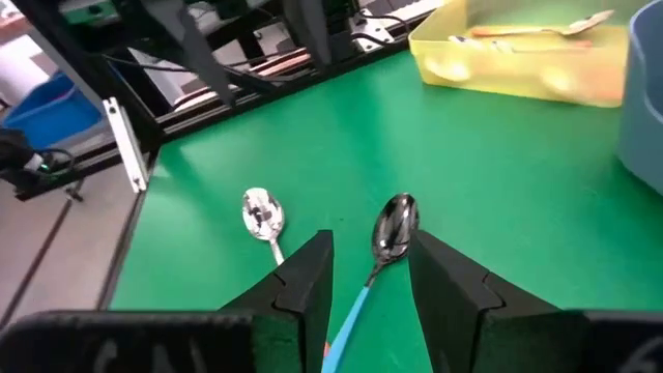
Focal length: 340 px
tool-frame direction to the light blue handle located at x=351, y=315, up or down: down
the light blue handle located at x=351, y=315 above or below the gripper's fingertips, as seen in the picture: below
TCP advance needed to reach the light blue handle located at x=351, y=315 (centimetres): 12
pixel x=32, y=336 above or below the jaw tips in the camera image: below
